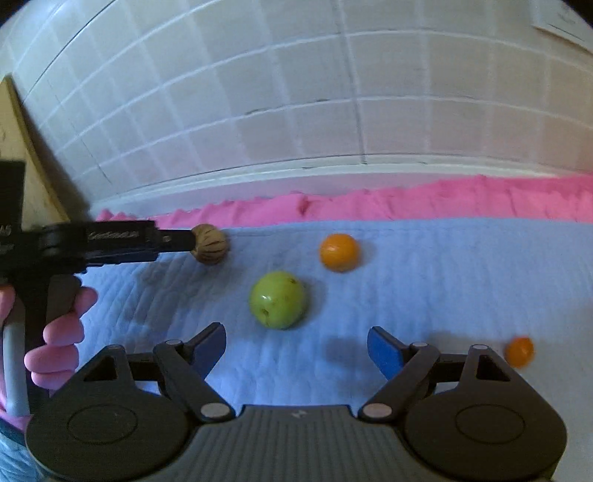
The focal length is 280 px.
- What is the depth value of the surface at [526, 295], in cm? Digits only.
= 19.0
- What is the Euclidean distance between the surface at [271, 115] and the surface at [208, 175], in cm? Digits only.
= 14.1
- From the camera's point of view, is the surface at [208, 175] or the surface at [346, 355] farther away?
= surface at [208, 175]
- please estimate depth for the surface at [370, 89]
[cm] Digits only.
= 24.2
